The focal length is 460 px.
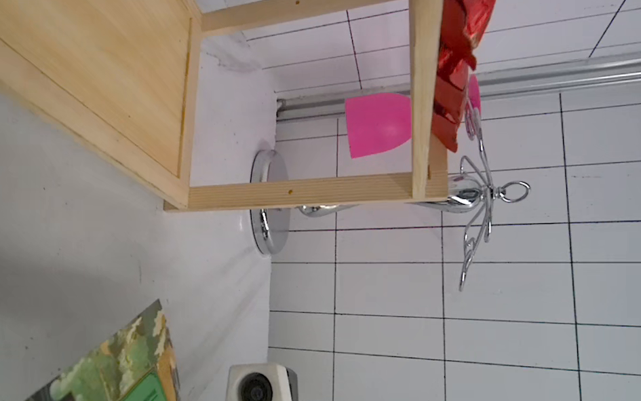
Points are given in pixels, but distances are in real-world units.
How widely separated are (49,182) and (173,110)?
146 mm

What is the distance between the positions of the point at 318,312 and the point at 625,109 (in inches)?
20.20

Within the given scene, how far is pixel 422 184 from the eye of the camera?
32.9 cm

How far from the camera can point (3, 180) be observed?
8.49 inches

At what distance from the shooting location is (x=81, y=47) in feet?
0.850

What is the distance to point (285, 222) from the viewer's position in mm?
749

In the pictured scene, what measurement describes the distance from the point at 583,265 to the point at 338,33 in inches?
17.91

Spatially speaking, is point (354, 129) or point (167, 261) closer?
point (167, 261)

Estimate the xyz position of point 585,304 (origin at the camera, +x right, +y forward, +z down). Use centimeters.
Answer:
(34.9, 71.9, 13.9)

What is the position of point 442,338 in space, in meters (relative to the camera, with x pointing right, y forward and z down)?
(0.175, 0.734, 0.197)

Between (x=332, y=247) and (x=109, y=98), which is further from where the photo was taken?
(x=332, y=247)

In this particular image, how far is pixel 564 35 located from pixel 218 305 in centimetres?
58.0

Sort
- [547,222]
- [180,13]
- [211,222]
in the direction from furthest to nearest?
[547,222] > [211,222] > [180,13]

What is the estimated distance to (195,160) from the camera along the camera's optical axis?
0.470 metres

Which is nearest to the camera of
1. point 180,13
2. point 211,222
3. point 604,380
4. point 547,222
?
point 180,13

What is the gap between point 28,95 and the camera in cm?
21.0

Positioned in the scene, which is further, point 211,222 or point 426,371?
point 426,371

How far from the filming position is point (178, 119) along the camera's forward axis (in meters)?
0.388

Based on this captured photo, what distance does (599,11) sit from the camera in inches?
27.16

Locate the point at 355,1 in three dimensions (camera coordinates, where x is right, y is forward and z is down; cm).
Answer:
(2.3, 40.6, -15.0)

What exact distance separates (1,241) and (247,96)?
0.471m

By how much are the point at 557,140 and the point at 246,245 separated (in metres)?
0.485

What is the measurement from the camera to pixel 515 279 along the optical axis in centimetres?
74.2
